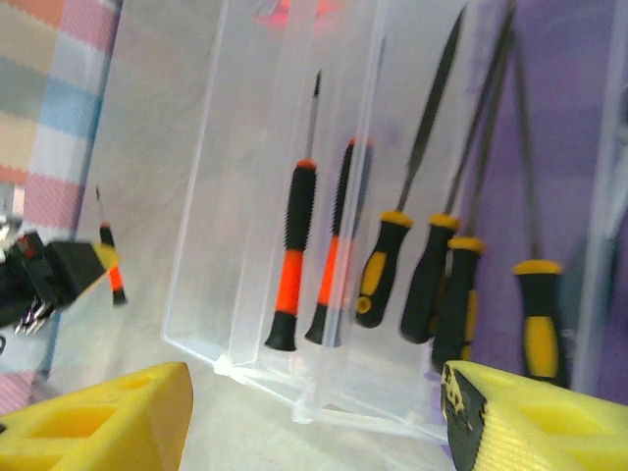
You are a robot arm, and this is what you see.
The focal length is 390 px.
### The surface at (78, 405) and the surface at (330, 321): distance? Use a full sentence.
The vector from the surface at (78, 405) to the surface at (330, 321) has a length of 107 mm.

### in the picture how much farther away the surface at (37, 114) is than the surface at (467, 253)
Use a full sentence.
The surface at (37, 114) sits deeper in the scene than the surface at (467, 253), by 496 mm.

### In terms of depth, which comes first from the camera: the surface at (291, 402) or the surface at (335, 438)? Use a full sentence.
Weighing the surface at (291, 402) against the surface at (335, 438) for camera distance, the nearer is the surface at (291, 402).

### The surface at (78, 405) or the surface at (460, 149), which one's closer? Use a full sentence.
Of the surface at (460, 149) and the surface at (78, 405), the shallower in depth is the surface at (78, 405).

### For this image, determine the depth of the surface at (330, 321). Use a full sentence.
Measured from the camera, the surface at (330, 321) is 163 mm away.

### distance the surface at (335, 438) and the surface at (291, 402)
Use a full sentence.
From the surface at (335, 438) to the surface at (291, 402) it is 154 mm.

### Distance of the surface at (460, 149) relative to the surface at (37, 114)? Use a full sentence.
The real-world distance between the surface at (37, 114) and the surface at (460, 149) is approximately 745 mm.

